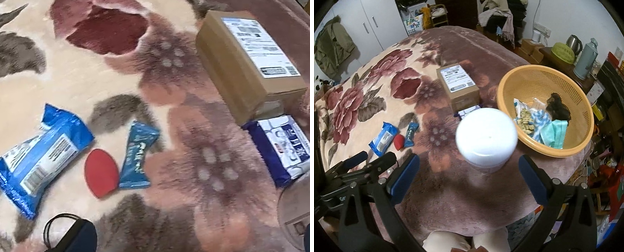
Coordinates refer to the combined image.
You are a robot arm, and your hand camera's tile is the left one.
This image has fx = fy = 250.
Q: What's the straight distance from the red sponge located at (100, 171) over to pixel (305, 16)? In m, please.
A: They're about 0.579 m apart.
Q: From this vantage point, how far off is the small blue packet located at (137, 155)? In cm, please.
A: The camera is 27.6 cm from the small blue packet located at (137, 155).
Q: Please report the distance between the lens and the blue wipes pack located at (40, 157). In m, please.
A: Roughly 0.243 m.
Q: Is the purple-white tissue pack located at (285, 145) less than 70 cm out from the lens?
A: yep
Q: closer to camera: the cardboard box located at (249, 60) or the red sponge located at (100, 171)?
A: The red sponge is closest.
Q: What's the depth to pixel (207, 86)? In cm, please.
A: Depth: 36.9 cm.
